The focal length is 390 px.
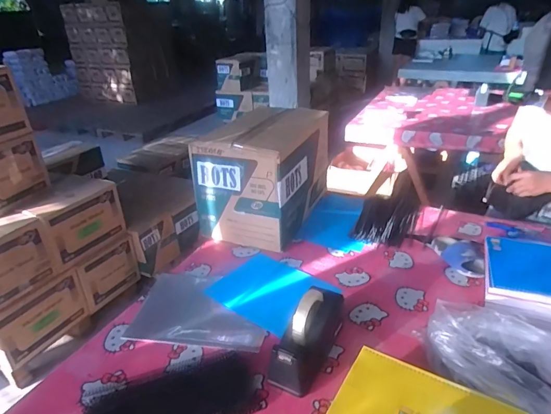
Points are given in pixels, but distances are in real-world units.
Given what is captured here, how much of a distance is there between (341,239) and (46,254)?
1467 mm

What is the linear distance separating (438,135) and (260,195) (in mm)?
1529

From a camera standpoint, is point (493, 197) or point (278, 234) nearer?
point (278, 234)

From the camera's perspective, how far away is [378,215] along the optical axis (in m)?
1.278

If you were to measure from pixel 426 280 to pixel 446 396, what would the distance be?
0.440 meters

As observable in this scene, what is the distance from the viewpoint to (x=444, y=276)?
102.6cm

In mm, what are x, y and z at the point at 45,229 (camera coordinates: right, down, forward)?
(-1095, 105, 1873)

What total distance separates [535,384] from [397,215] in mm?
713

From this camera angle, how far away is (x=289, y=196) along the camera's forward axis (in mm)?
1130

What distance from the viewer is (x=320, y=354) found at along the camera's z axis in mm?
768

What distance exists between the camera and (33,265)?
183.1cm

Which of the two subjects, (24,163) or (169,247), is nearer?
(24,163)

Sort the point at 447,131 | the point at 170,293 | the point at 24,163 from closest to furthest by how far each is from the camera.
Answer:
the point at 170,293 < the point at 24,163 < the point at 447,131

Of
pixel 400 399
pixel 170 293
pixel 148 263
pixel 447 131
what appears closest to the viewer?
pixel 400 399

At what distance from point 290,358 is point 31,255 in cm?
161.4

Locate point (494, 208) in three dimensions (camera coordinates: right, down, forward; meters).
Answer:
(0.792, 0.007, 1.426)

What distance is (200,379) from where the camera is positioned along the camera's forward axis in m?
0.770

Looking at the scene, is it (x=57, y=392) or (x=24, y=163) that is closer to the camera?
(x=57, y=392)

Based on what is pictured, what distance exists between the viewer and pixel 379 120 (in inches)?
101.53

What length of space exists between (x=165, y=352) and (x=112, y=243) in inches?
62.37

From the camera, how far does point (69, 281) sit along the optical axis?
2.013 meters

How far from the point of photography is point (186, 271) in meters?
1.087

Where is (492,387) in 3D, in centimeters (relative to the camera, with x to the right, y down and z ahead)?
(35.1, 29.2, 63.8)
